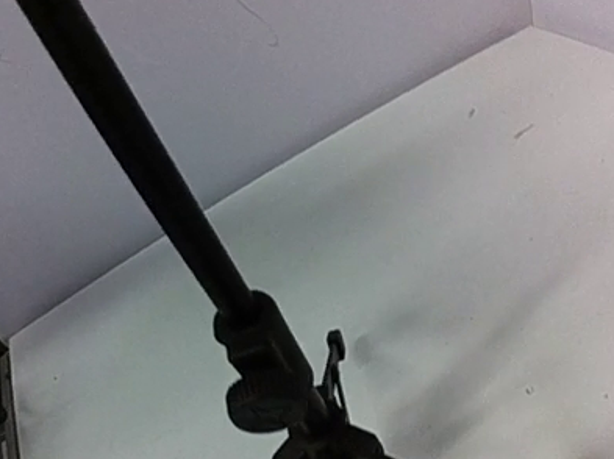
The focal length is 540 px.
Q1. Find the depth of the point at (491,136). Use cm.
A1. About 46.9cm

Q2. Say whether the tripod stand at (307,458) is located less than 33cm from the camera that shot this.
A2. Yes

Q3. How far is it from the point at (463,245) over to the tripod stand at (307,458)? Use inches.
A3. About 9.3in

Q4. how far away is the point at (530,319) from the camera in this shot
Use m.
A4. About 0.319m

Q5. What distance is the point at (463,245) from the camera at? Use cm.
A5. About 38.5cm

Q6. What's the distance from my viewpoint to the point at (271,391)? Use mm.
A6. About 140mm

